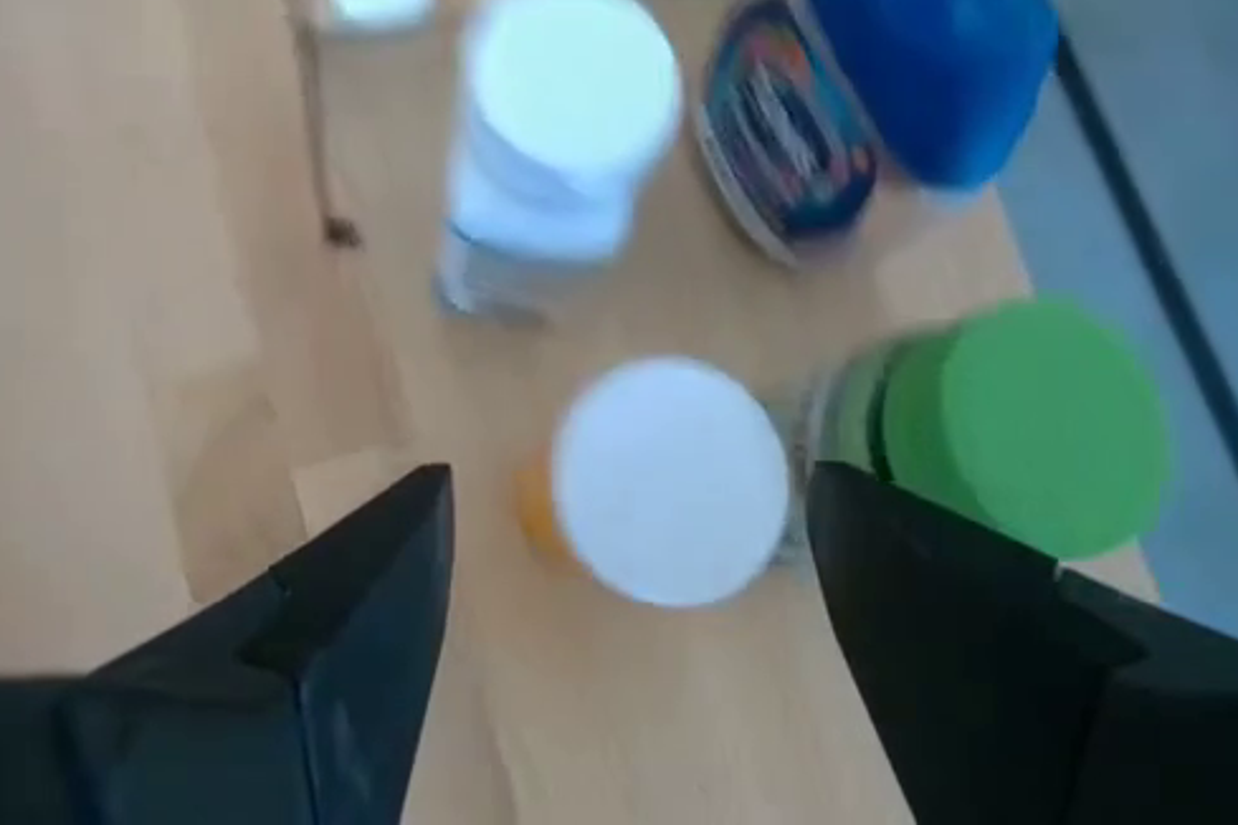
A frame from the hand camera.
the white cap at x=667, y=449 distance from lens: 14.7 centimeters
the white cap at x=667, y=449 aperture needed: 4.4 centimeters
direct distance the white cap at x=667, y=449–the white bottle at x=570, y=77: 6.7 centimeters
